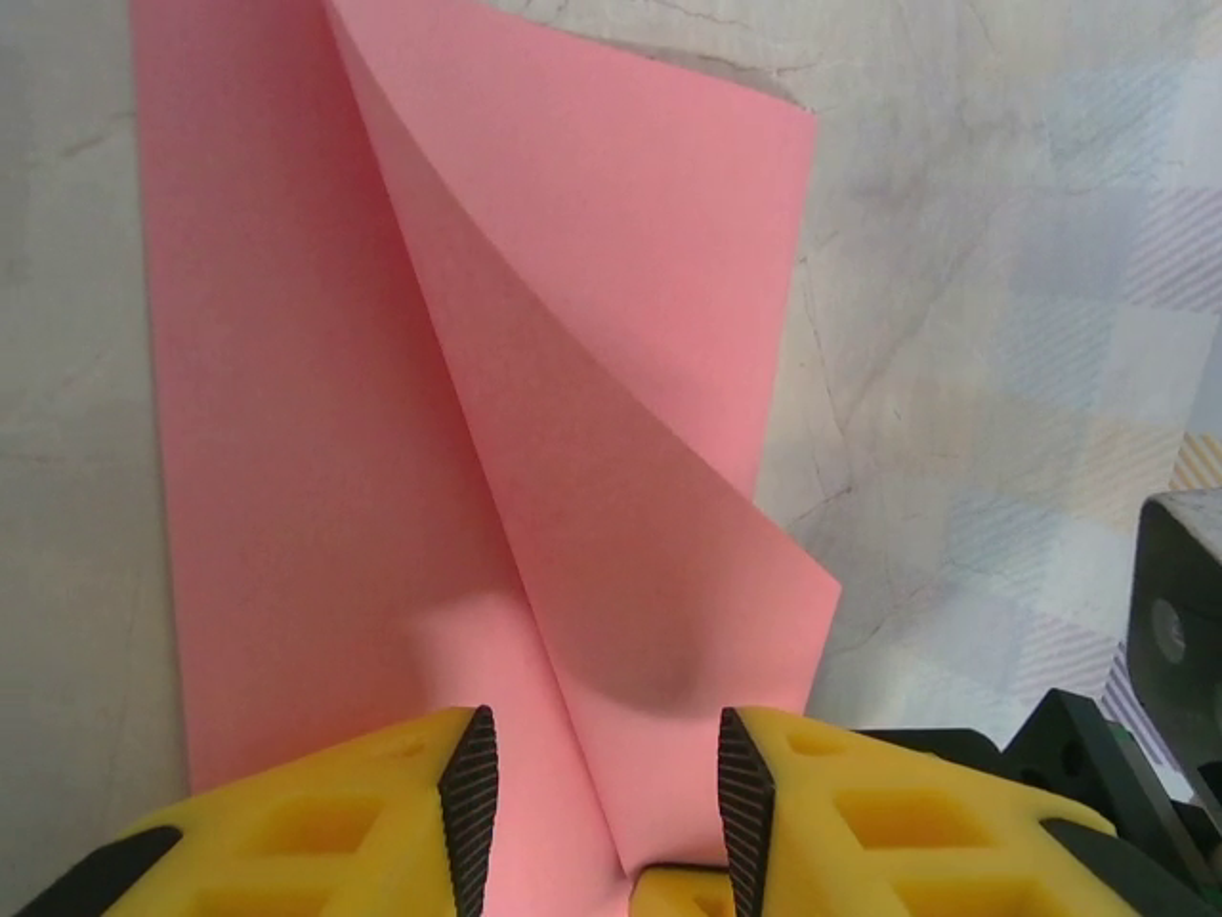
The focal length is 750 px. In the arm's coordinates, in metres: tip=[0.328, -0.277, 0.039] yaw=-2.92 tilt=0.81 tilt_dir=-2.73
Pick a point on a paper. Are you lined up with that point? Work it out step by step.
Paper: pixel (461, 486)
Spot straight below the gripper: (506, 681)
Error right in the picture ≈ -0.005 m
Error up in the picture ≈ 0.031 m
Picture right, in the arm's axes = (cos(yaw), sin(yaw)) = (cos(-2.92), sin(-2.92)) = (-0.976, -0.220)
Picture up, in the arm's axes = (-sin(yaw), cos(yaw)) = (0.220, -0.976)
Move = error right · picture right + error up · picture up = -0.005 · (-0.976, -0.220) + 0.031 · (0.220, -0.976) = (0.012, -0.029) m
Target = tip + move = (0.328, -0.277) + (0.012, -0.029) = (0.340, -0.306) m
Length of the move = √(0.012² + (-0.029)²) = 0.031 m
Lined up (within 0.02 m)? 0.031 ≥ 0.02, so no
